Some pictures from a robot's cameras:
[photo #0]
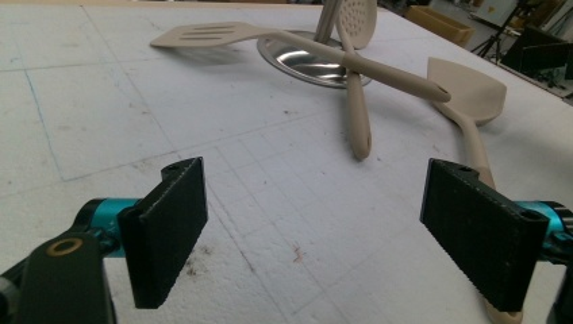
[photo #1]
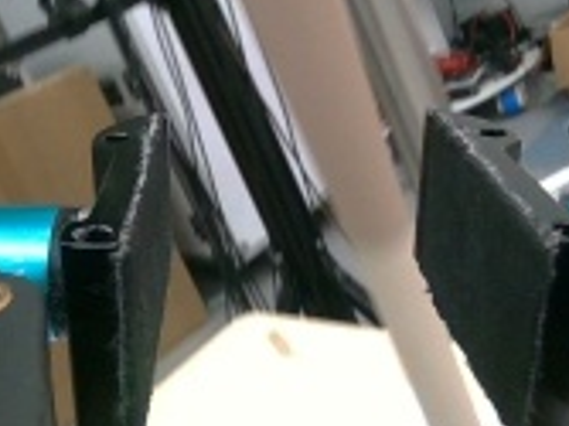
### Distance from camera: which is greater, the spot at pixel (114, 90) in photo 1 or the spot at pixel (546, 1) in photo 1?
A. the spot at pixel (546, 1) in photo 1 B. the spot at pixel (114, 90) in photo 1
A

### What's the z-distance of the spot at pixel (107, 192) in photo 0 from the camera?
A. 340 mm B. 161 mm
B

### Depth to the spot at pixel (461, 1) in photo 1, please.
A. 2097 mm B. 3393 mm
B

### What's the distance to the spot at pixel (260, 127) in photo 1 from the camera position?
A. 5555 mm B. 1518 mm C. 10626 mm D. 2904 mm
B

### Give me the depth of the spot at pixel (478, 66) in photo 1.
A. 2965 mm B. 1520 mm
A

